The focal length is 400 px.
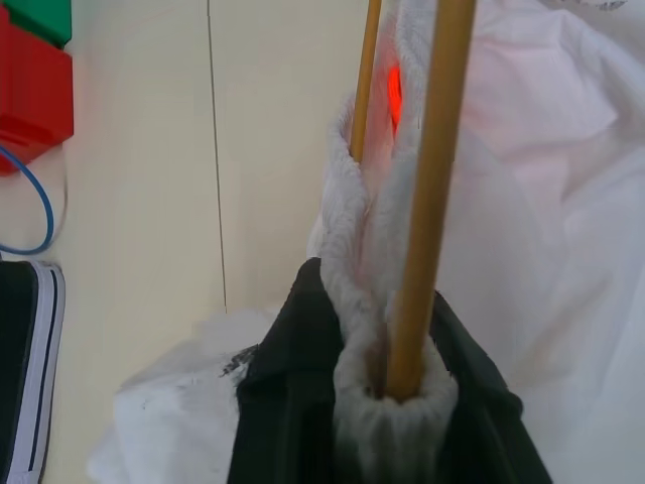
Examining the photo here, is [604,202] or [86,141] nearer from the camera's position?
[604,202]

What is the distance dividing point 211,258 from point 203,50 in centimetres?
17.9

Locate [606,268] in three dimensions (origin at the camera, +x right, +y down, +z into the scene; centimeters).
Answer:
(11.6, 1.0, 16.0)

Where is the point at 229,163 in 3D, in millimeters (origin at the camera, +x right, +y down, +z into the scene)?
(-70, -61, 302)

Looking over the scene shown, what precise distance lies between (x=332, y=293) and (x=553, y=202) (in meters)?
0.150

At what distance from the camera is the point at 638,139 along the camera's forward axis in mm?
160

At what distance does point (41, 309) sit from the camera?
377 millimetres

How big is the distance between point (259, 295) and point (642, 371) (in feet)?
0.664

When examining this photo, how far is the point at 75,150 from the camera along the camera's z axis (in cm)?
42.2

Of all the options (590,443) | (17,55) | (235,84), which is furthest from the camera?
(17,55)

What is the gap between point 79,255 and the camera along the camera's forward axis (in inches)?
15.48

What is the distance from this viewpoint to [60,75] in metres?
0.433

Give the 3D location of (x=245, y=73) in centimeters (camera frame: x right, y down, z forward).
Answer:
(-5.8, -13.2, 30.3)

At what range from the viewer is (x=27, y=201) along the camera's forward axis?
457 millimetres

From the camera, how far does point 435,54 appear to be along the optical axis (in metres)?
0.061

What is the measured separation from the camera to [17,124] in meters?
0.383

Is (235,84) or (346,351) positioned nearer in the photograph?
(346,351)

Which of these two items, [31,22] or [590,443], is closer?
[590,443]

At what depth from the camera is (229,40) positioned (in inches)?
12.51

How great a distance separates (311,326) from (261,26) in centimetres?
29.9

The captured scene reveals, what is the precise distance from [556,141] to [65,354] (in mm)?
439

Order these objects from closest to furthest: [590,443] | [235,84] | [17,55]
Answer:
[590,443]
[235,84]
[17,55]
